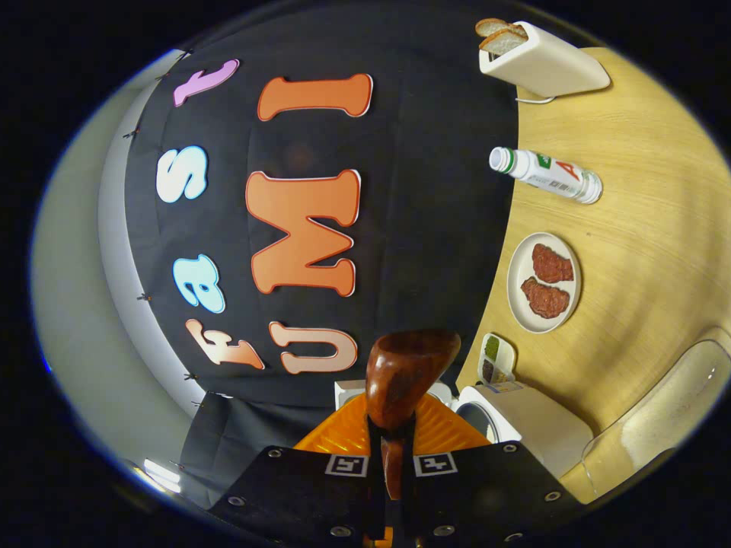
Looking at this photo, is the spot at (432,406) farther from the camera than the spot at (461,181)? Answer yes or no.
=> no
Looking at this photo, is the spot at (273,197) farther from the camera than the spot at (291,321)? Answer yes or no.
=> no
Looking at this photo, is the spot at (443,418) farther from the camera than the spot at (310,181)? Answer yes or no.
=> no
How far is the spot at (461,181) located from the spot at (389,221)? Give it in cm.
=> 21.1
